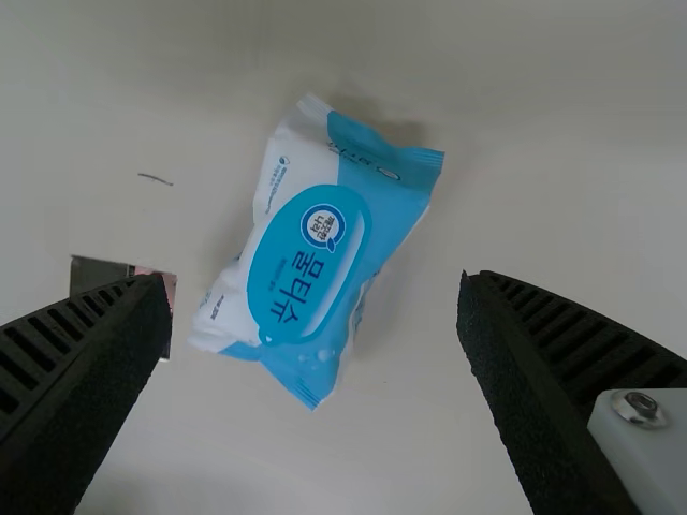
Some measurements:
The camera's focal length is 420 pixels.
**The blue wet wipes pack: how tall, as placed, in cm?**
5.8

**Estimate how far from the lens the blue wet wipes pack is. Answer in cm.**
19.4

